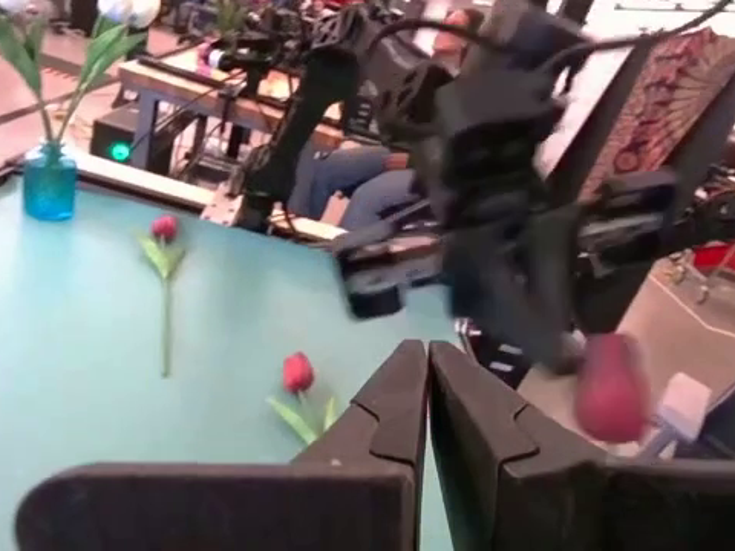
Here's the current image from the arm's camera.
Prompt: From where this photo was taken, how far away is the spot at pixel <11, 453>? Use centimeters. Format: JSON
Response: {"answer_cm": 40.2}

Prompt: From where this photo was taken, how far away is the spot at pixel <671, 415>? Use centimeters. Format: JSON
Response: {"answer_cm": 112.3}

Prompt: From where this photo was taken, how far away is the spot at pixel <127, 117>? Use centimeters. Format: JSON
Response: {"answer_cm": 229.7}

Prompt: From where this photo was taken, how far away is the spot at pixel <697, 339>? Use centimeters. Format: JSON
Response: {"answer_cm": 352.7}

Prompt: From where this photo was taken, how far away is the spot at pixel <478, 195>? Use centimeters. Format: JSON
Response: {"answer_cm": 25.9}

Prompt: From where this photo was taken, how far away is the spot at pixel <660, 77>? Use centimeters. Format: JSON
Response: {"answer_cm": 271.2}

